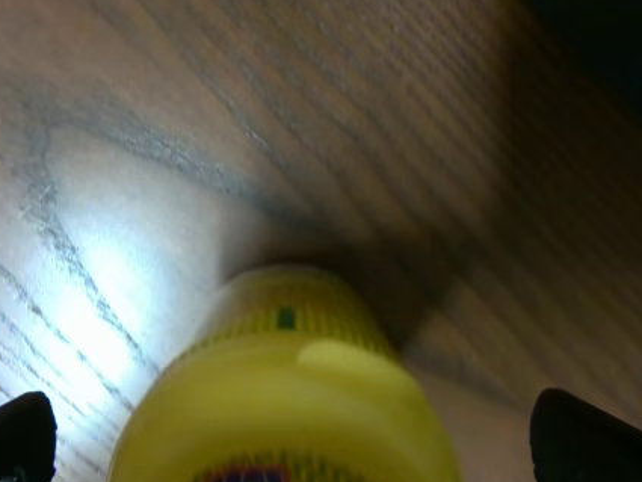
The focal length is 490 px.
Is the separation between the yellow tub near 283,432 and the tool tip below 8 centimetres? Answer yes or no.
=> yes
